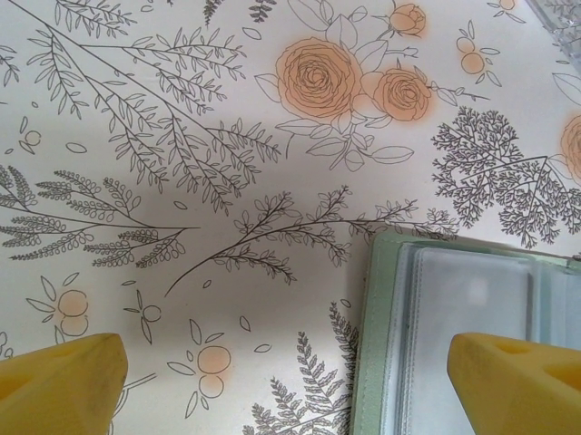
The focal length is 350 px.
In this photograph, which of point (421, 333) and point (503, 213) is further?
point (503, 213)

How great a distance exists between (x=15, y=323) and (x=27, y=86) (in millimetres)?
94

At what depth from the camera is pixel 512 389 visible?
0.241ft

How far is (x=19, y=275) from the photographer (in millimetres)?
132

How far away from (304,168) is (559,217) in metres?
0.129

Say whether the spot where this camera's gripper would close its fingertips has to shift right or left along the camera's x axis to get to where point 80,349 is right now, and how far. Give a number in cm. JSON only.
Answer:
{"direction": "left", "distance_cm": 4.8}

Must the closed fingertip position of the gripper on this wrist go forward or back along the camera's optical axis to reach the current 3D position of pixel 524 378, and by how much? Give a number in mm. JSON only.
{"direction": "back", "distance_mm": 24}

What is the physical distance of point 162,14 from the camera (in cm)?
15.4

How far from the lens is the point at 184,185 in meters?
0.146

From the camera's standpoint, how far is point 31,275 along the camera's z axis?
0.133 metres

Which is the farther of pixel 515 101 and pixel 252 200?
pixel 515 101

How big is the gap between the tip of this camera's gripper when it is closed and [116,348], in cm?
4.6

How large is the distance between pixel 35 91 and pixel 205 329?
118 mm

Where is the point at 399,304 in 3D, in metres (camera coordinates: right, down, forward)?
(0.045, 0.037, 0.151)

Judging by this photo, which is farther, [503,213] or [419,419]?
[503,213]

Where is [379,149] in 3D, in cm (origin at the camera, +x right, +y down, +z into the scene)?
(3.9, -3.2, 16.1)

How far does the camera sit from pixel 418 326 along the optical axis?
14.4 centimetres

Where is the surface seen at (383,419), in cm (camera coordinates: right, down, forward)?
(3.6, 8.1, 14.2)

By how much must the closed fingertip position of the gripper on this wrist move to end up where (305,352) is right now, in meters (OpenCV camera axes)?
(0.003, 0.021, 0.051)

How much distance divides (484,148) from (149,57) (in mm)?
159

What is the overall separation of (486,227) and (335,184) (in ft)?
0.246

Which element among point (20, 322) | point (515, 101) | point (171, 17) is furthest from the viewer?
point (515, 101)

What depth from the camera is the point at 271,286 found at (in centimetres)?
14.6

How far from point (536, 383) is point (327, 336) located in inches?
3.48

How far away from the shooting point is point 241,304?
14.3cm

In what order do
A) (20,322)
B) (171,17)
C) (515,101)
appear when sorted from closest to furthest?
(20,322) → (171,17) → (515,101)

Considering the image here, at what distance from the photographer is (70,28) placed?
147 mm
